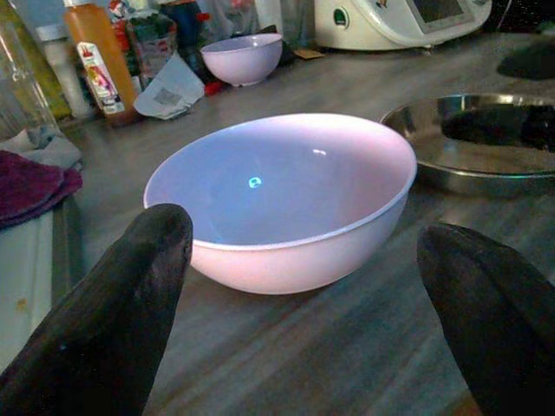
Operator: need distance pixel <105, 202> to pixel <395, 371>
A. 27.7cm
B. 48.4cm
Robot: A
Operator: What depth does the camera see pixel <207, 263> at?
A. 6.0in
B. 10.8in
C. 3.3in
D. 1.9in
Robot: A
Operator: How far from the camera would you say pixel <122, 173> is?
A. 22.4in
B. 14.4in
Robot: B
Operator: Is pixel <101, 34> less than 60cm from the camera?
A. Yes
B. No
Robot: A
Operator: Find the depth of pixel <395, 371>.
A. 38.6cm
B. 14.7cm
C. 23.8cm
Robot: B
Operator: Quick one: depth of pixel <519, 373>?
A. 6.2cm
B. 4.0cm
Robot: A
